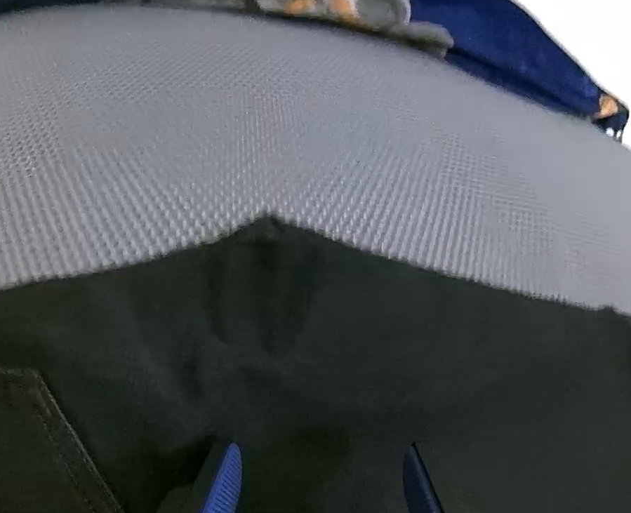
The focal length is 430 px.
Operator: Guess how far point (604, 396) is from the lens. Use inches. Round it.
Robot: approximately 8 in
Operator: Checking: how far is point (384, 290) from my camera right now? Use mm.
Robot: approximately 193 mm
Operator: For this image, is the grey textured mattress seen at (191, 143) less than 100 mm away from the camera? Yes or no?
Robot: no
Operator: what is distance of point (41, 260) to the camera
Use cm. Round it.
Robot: approximately 16 cm
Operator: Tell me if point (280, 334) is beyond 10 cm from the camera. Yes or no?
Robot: yes
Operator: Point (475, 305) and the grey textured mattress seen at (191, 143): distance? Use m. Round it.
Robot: approximately 0.17 m
